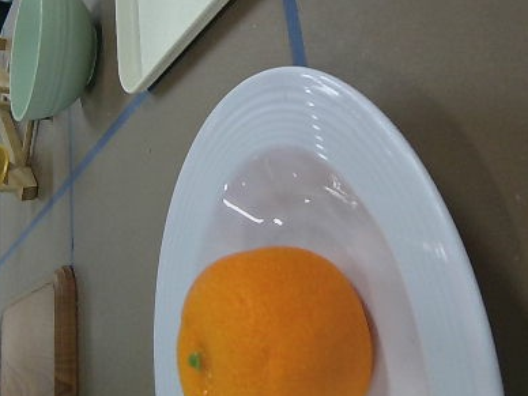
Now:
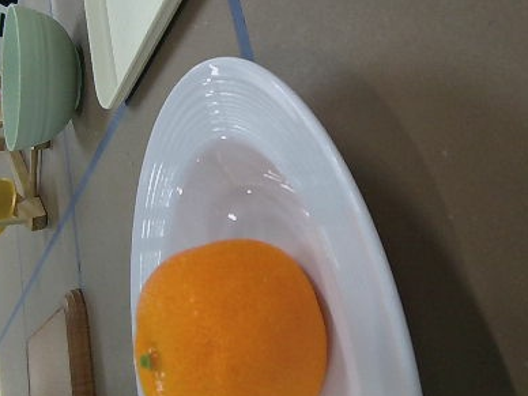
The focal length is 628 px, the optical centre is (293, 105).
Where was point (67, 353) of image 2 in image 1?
[52, 327]
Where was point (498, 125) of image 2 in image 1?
out of view
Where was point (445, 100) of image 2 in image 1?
[527, 146]
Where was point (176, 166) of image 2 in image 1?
[222, 168]
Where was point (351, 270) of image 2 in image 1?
[433, 303]
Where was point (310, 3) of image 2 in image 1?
[382, 27]
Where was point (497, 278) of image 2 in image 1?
out of view
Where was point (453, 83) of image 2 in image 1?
out of view
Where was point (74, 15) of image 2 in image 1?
out of view
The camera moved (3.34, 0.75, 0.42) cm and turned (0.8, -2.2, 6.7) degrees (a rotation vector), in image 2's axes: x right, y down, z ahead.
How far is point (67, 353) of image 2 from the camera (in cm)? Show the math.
Match in image 1: (52, 327)
Lens distortion: small
Corrected for the turn = (52, 327) rotated by (-0.8, 2.2, -6.7) degrees = (106, 359)
Shift in x = 106 - 67 = 39 px
Pixels from centre = 106 - 293 = -187 px
Depth = (focal length · move right - pixels from centre · move ahead) / shift = (628 · 3.34 - (-187) · 0.42) / 39 = (2097.52 - (-78.54)) / 39 = 2176.06 / 39 = 55.8 cm
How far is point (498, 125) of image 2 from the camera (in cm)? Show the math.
Match in image 1: out of view, so can't triangulate
Depth by eye ≈ 15.9 cm
